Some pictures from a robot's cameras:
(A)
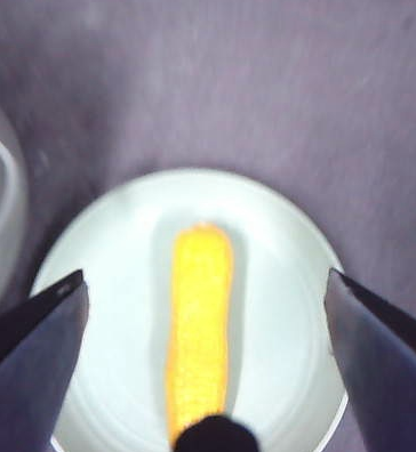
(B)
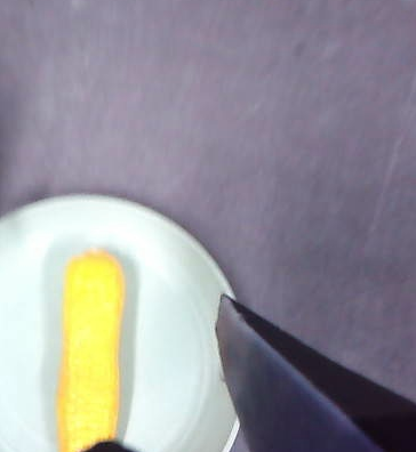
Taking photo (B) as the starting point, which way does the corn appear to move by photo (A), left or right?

Right

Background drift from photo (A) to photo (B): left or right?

Left

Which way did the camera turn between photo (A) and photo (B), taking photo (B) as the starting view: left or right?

Left

